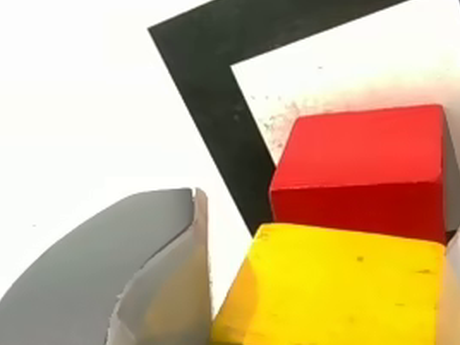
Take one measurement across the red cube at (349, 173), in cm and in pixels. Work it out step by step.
Physical size ~ 4.0 cm
Opposite edges: (275, 173), (443, 173)
Size in the image = 443 - 275 = 168 px
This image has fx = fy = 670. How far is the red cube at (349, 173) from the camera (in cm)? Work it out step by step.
Depth = focal length * physical size / size in the image = 670 * 4.0 / 168 = 16.0 cm
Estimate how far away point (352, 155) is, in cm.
16.7
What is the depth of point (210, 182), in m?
0.214
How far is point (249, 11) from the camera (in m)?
0.177
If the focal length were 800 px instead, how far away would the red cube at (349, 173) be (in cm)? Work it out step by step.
Depth = focal length * physical size / size in the image = 800 * 4.0 / 168 = 19.0 cm
